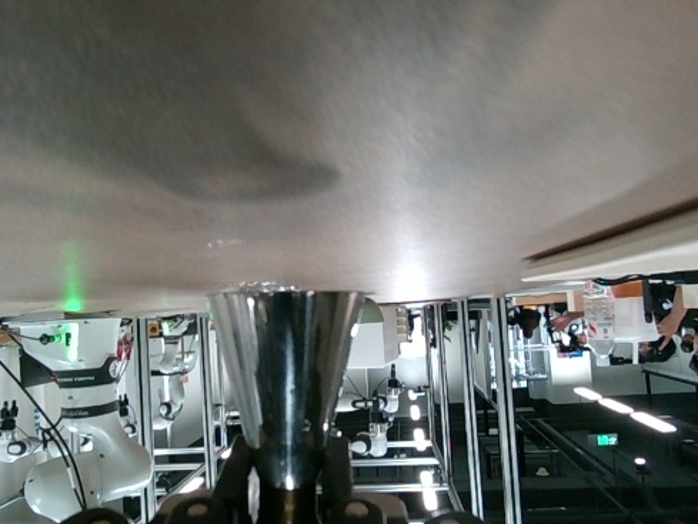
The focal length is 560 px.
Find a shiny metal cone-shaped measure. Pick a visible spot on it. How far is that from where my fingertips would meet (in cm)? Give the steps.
Where the fingertips would meet: pixel (289, 489), depth ≈ 16.4 cm
Shiny metal cone-shaped measure: pixel (283, 339), depth ≈ 12.5 cm
Forward = object depth - fingertip depth = 12.5 - 16.4 = -3.9 cm
Right of the fingertips ≈ 0.1 cm
Down from the fingertips ≈ -4.9 cm
Straight-line distance = √(forward² + right² + down²) = √((-3.9)² + 0.1² + (-4.9)²) = 6.3 cm
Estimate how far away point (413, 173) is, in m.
0.13
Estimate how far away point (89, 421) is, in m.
1.13
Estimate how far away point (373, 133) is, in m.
0.10
